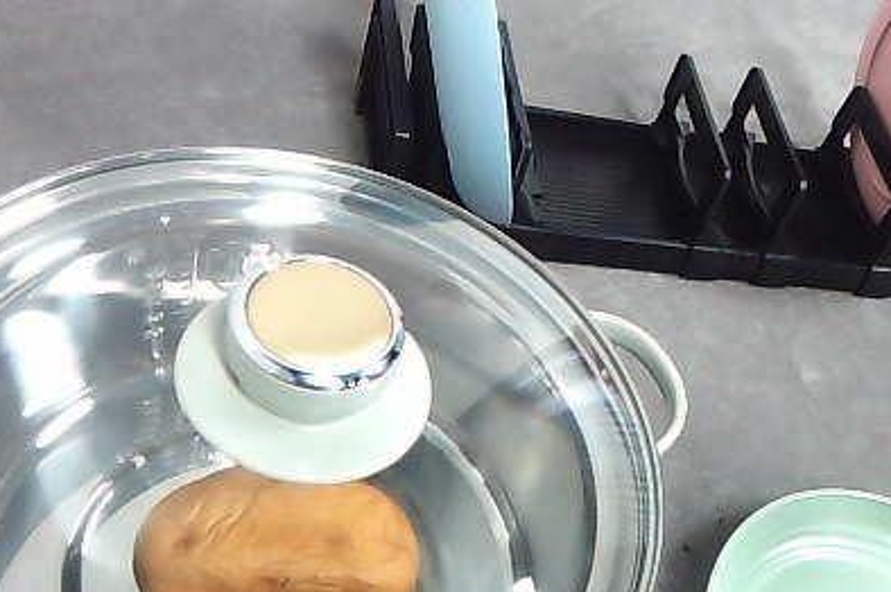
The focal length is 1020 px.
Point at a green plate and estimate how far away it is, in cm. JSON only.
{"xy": [835, 586], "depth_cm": 53.0}
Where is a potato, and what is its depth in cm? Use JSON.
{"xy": [243, 556], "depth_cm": 33.5}
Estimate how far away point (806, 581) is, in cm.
52.5
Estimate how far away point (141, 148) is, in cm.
55.0
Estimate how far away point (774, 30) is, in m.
0.840
